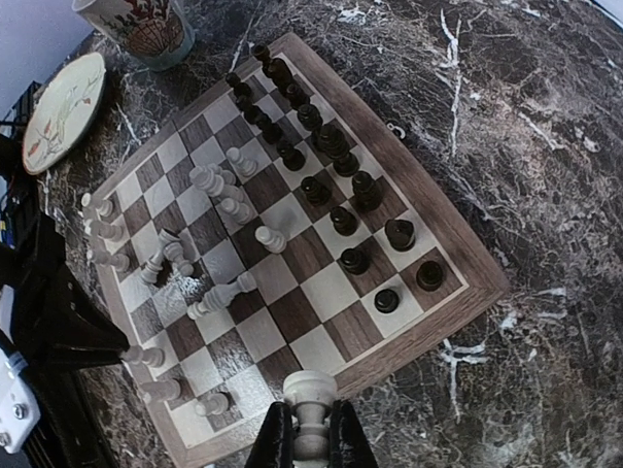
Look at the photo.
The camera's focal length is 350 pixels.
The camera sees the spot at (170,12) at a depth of 0.319 m.
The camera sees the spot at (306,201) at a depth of 0.252 m.
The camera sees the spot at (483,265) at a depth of 0.206 m.
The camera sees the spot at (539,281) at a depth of 0.217 m.
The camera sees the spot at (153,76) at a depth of 0.381 m.
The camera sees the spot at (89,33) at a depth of 0.508 m.
